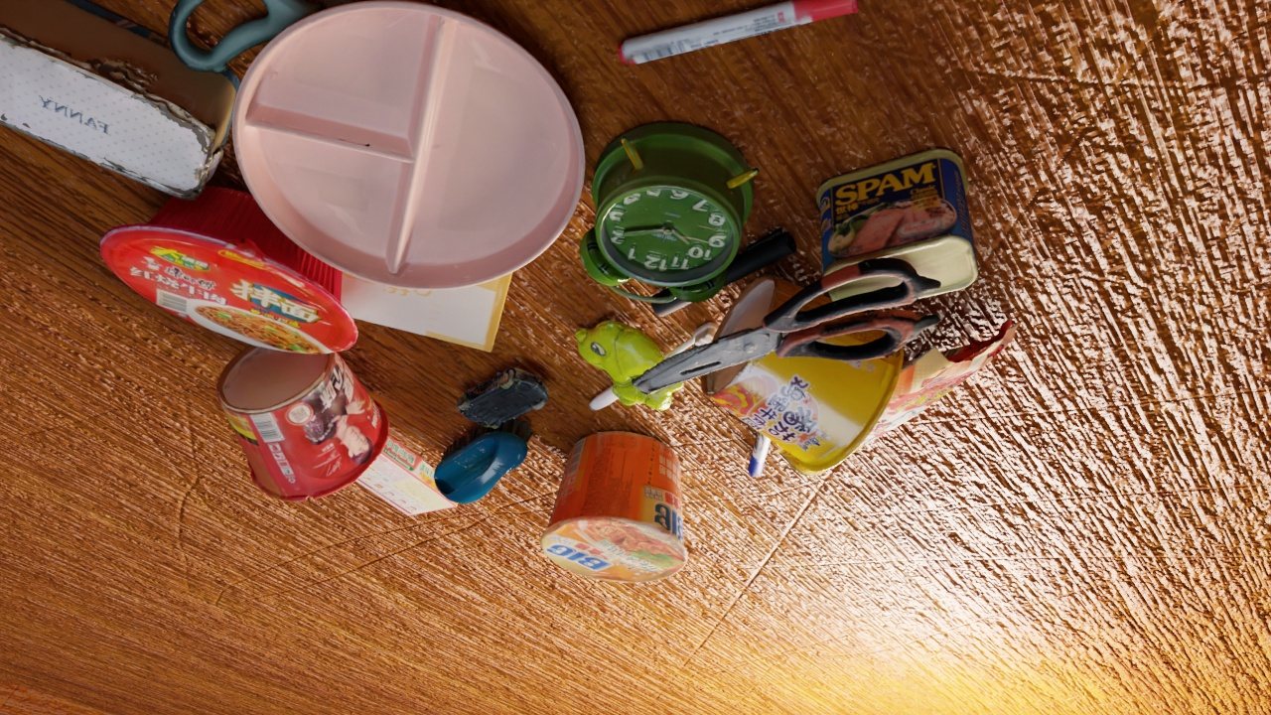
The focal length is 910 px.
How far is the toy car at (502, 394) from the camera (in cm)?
88.0
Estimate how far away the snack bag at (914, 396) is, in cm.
77.3
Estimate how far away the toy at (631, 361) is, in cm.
80.7
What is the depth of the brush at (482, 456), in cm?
95.6
